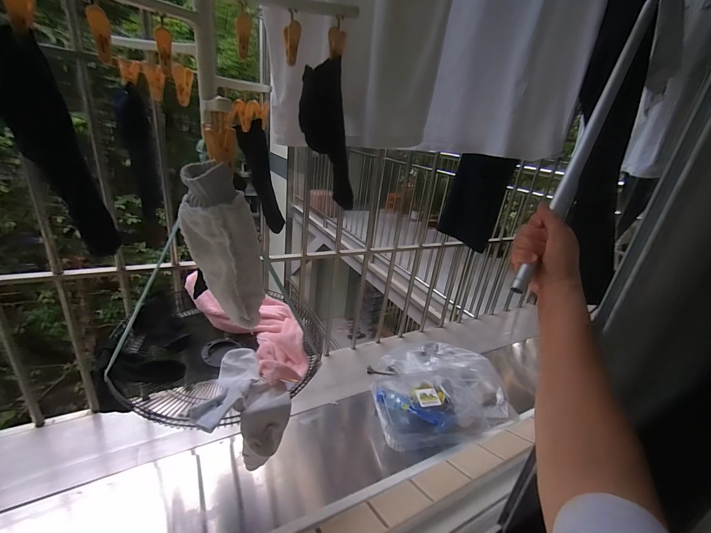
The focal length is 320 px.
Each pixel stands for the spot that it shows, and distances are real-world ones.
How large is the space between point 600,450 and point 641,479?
0.031 m

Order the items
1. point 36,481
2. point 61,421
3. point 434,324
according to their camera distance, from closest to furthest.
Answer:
1. point 36,481
2. point 61,421
3. point 434,324

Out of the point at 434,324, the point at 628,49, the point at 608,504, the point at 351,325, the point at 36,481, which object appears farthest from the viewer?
the point at 434,324

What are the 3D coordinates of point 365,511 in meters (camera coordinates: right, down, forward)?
(0.019, 0.462, 0.605)

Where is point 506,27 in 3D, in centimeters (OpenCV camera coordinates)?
(29.8, -47.3, 63.3)

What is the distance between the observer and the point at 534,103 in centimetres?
64.0

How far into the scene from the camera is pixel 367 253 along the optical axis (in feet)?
3.613

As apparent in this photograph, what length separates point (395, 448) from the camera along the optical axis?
0.850 metres

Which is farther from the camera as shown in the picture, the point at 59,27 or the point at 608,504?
the point at 59,27

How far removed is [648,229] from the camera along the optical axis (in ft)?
1.054

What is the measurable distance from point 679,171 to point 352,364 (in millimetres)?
1026

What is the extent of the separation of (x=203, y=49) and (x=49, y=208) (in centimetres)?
45.3

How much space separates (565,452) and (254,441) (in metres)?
0.436

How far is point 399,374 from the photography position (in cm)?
111.1

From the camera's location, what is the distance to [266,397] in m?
0.579

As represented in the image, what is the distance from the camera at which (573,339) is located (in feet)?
1.174

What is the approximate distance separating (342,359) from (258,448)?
26.46 inches

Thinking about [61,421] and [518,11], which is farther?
[61,421]

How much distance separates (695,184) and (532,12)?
42.4cm

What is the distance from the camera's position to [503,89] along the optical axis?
2.160 ft

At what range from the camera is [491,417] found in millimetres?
939

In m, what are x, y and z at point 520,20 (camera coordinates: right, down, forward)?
(0.318, -0.474, 0.618)
